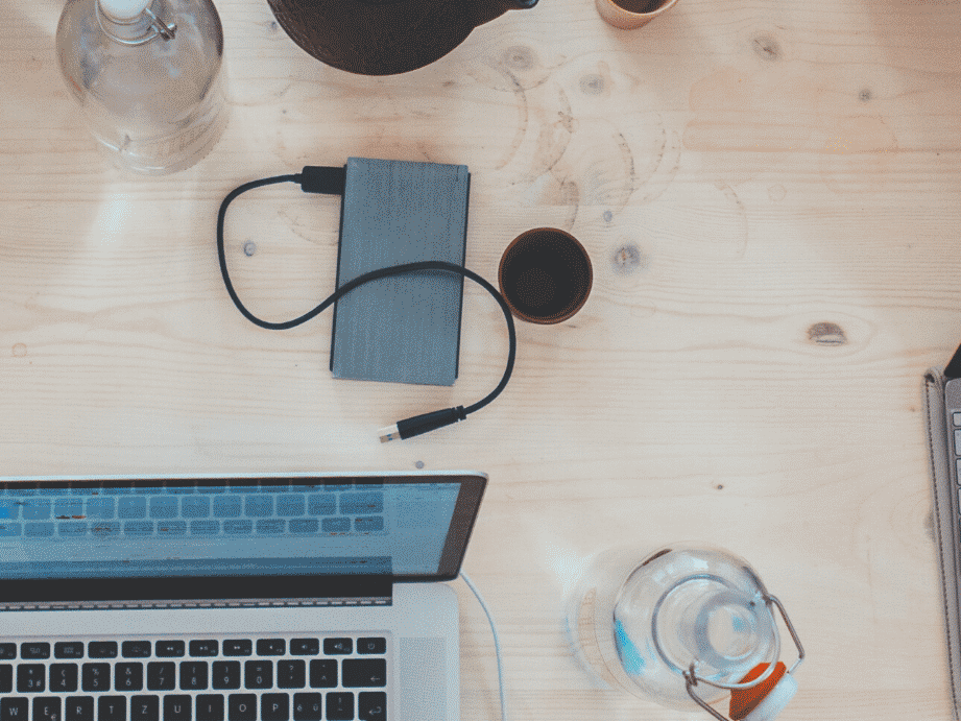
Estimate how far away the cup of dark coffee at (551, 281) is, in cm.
96.1
